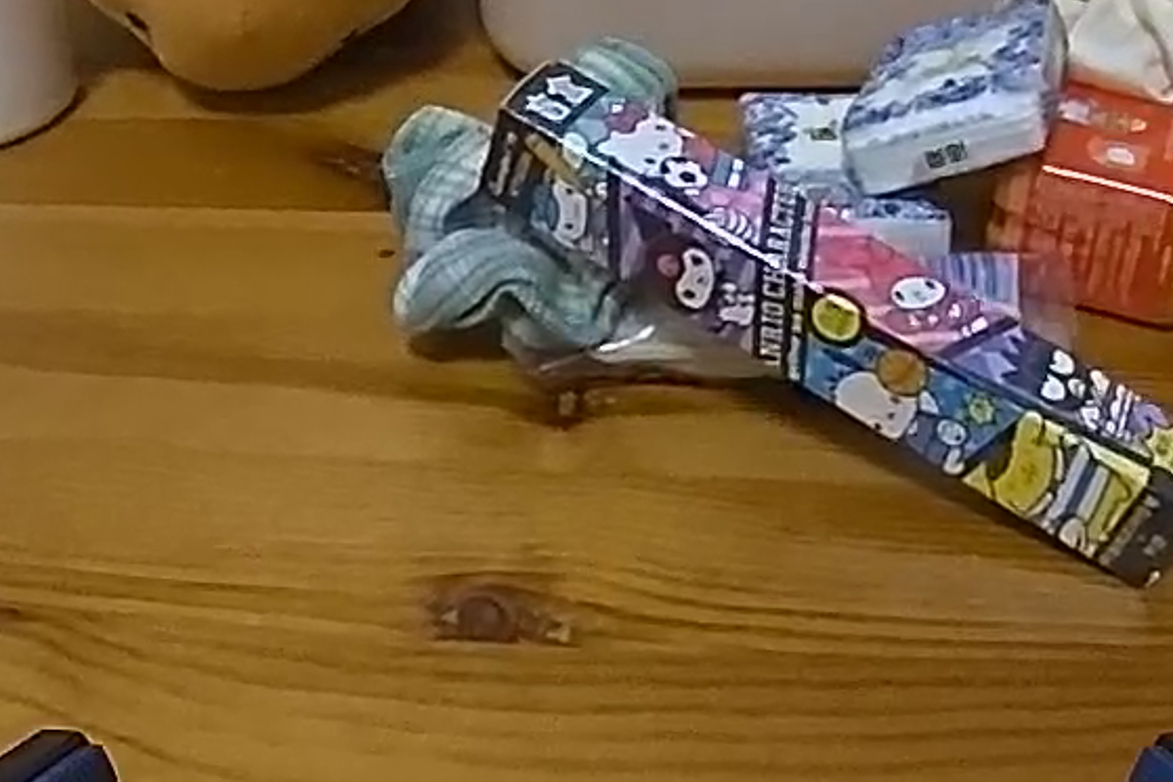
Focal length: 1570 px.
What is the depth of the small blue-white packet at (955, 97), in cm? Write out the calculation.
True size ≈ 5.8 cm
Edge pixels: (837, 139), (1065, 59)
Size in pixels = sqrt((1065 - 837)^2 + (139 - 59)^2) = 242 px
Distance = focal length * true size / size in pixels = 1570 * 5.8 / 242 = 37.6 cm
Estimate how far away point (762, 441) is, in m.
0.34
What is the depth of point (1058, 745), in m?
0.27
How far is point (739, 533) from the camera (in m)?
0.31
